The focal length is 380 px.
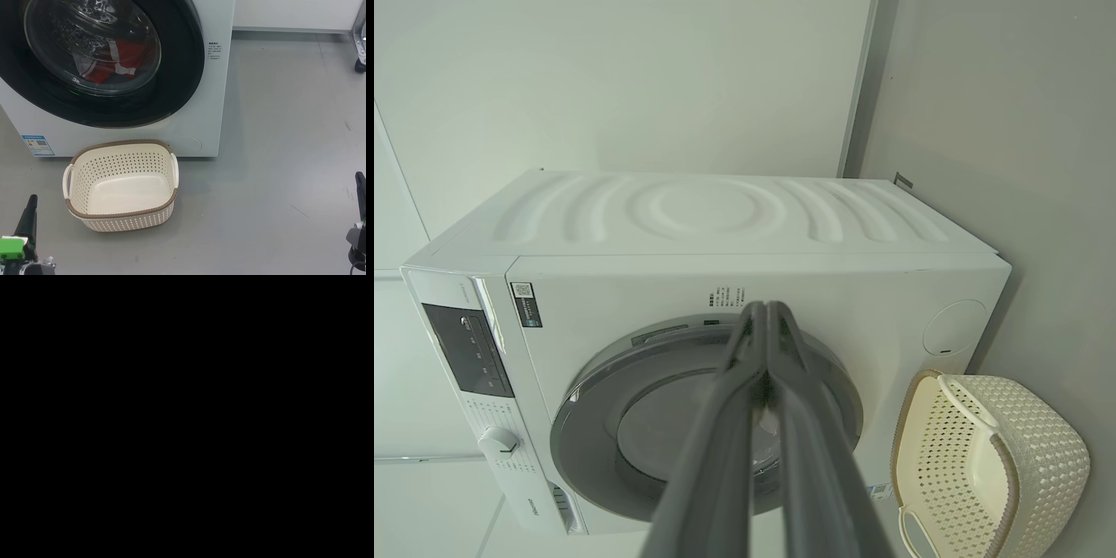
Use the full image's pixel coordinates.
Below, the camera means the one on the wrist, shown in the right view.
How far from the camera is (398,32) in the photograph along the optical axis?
2.509 ft

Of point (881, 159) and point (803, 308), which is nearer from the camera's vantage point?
point (803, 308)

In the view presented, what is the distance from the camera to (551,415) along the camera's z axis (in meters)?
0.532

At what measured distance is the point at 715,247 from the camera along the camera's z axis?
53.4cm

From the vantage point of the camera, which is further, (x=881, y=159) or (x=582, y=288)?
(x=881, y=159)

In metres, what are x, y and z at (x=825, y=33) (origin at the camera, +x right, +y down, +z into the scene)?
(0.178, -0.540, 0.862)

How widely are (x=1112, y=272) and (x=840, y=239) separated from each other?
0.320m

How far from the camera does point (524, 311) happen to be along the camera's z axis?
1.484ft

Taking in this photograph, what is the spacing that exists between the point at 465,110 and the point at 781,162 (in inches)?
28.21

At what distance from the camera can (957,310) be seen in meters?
0.526

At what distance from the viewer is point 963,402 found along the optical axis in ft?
1.635

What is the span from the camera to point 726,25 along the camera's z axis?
833 millimetres

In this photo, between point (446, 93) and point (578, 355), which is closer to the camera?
point (578, 355)

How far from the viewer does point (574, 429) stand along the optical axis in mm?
514

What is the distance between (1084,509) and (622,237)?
0.675 m

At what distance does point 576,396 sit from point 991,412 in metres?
0.530

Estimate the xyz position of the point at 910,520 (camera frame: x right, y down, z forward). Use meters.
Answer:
(0.281, 0.410, 0.603)
